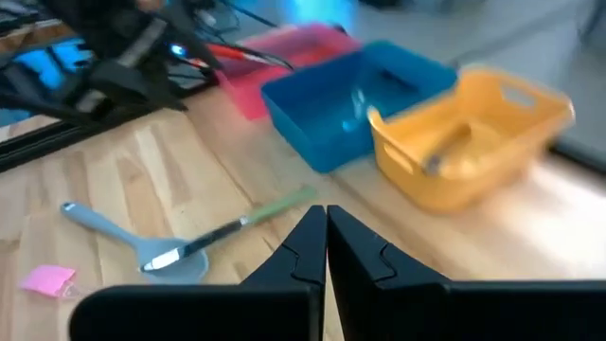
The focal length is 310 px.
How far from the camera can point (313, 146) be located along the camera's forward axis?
0.383 metres

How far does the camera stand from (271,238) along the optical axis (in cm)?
36.0

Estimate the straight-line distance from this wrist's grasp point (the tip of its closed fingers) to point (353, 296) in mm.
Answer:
39

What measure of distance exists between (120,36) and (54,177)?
33.9cm

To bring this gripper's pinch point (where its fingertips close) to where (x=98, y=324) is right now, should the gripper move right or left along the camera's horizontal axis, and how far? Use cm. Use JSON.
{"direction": "left", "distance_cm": 3.5}

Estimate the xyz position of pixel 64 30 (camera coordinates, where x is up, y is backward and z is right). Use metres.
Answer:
(0.561, -1.250, -0.968)

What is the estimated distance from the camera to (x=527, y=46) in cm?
225.3

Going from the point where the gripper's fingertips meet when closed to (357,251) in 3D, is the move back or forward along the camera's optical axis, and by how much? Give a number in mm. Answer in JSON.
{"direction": "back", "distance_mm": 39}

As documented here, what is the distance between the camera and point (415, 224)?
1.138ft

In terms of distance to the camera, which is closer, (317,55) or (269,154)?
(269,154)

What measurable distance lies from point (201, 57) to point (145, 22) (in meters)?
0.061

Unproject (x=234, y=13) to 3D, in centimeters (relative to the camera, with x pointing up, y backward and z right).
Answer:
(179.0, -356.9, -77.7)

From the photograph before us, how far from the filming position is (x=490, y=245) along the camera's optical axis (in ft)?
1.039

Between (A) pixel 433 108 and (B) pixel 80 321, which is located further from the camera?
(A) pixel 433 108

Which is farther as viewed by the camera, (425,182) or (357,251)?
(425,182)

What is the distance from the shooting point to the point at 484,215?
1.129ft

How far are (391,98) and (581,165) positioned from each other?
0.271 meters

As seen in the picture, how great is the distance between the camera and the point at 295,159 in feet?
1.487

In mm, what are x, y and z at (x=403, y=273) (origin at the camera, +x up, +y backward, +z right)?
(-21, -61, 20)

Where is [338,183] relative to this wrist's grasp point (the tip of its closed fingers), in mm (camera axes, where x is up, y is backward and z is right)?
(-2, -300, 39)

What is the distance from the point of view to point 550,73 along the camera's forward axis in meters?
1.970

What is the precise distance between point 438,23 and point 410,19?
0.269 meters

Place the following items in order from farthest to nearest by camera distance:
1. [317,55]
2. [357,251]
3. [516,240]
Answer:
1. [317,55]
2. [516,240]
3. [357,251]

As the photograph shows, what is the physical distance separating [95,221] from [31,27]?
129.1 centimetres

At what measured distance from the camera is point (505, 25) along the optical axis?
100.63 inches

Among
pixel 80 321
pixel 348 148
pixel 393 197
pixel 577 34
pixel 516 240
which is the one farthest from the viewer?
pixel 577 34

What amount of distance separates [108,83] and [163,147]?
10.09 inches
